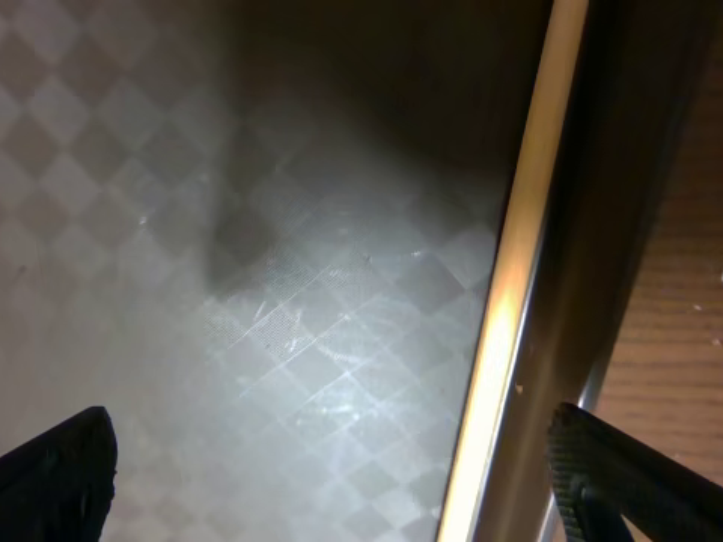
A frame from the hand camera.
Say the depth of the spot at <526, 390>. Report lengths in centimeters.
Estimated at 12.5 centimeters.

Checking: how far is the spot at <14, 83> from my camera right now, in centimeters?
The spot at <14, 83> sits about 10.5 centimeters away.

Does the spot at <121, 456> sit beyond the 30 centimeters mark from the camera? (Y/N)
N

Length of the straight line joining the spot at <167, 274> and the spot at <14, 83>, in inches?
About 2.2 inches, straight-line.

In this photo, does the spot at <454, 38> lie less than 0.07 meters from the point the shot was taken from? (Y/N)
N

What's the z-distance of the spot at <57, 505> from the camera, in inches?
It's 2.9 inches away.

